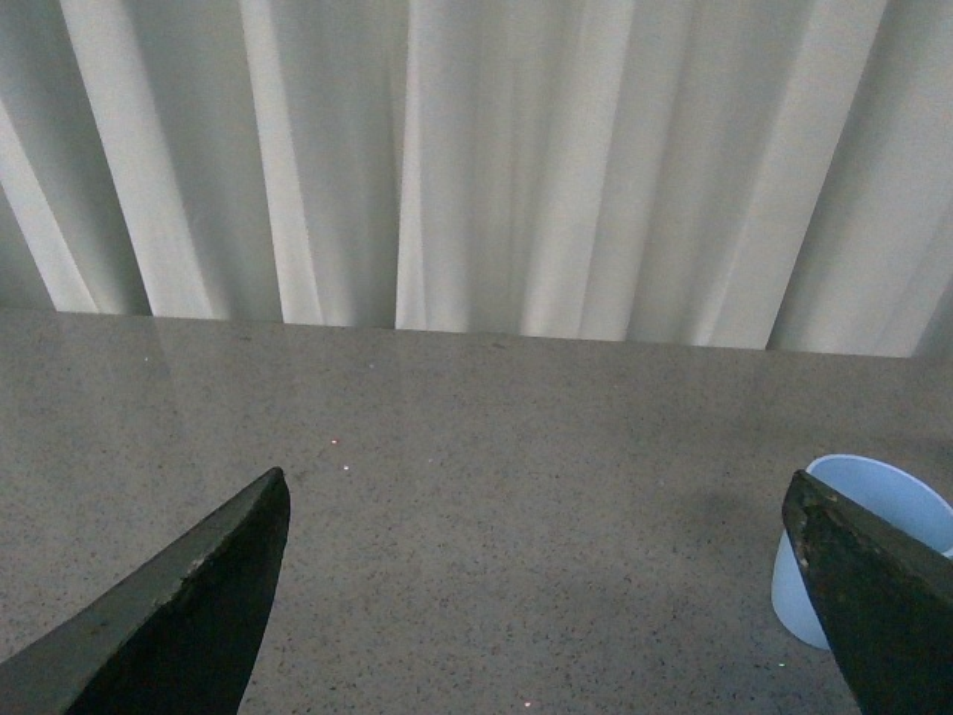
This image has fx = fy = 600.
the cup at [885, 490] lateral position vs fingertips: 9.4 inches to the right
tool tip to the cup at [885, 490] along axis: 7.6 inches
